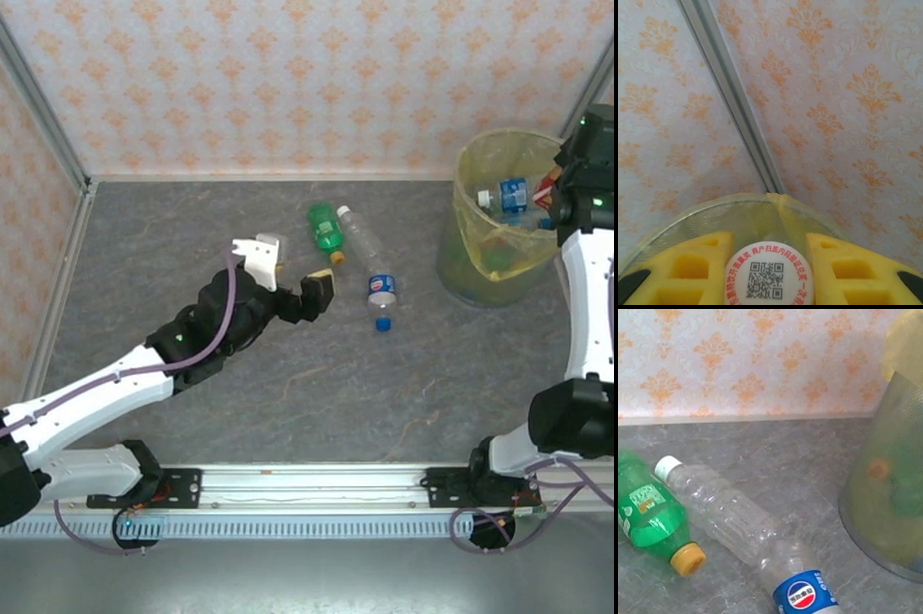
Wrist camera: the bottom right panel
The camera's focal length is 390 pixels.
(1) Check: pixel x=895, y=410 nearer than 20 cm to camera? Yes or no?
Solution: no
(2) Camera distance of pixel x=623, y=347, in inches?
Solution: 21.6 in
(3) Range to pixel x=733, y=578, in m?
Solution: 0.422 m
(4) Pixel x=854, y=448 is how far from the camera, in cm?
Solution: 69.8 cm
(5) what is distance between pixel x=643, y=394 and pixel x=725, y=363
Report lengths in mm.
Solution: 130 mm
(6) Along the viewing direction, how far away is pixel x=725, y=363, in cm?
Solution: 63.0 cm
